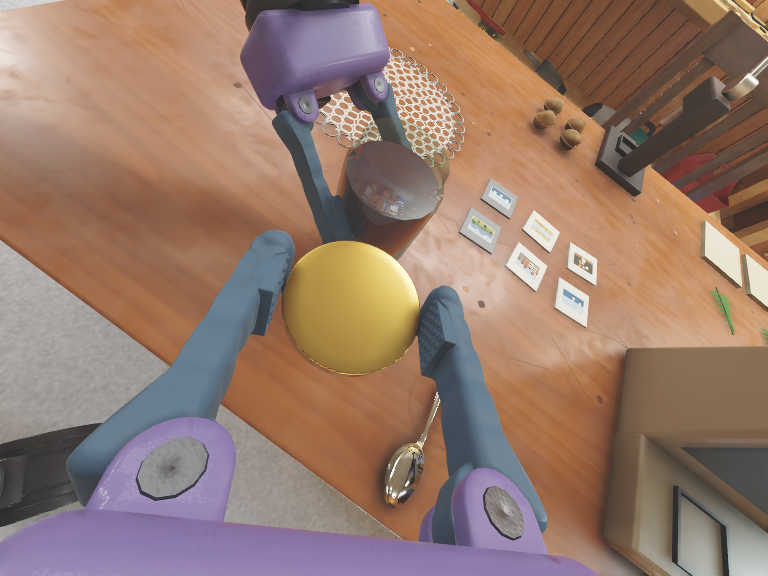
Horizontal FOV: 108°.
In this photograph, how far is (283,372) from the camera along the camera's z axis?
22.3cm

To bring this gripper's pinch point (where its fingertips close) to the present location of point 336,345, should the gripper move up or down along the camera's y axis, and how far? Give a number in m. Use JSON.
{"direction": "down", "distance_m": 0.026}

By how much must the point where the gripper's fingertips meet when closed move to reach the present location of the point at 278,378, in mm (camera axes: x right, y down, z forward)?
(-72, 72, 85)

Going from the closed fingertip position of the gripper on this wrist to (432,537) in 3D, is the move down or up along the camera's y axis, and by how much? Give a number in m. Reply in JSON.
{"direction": "down", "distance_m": 0.059}

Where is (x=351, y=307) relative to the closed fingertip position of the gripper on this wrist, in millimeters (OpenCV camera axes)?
(-4, 10, -5)

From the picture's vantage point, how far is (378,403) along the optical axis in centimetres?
23.7

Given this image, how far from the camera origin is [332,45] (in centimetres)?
16.2

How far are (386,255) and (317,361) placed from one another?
64mm

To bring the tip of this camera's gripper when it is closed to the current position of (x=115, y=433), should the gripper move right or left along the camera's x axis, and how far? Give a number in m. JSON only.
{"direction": "left", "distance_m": 0.035}

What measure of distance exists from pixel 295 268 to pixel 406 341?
6.2 cm

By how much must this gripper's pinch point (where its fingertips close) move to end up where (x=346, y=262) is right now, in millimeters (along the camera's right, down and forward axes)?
(-7, -12, 3)

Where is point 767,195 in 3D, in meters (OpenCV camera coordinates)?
(2.318, -0.559, 1.685)

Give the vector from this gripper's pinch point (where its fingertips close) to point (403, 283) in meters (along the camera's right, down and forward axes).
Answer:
(0.022, -0.002, 0.009)

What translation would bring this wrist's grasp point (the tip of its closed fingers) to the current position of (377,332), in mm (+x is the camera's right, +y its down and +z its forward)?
(9, 21, -6)

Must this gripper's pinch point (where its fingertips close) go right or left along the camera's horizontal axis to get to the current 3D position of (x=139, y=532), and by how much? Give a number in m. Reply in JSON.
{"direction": "left", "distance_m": 0.016}

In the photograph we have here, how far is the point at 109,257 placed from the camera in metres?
0.21

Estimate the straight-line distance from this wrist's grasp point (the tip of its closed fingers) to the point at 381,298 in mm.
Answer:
12

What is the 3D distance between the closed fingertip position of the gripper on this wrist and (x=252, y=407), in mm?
144

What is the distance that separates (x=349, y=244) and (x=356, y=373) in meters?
0.06

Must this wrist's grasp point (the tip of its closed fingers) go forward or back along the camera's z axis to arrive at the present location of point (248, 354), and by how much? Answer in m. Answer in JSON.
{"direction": "forward", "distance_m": 0.085}
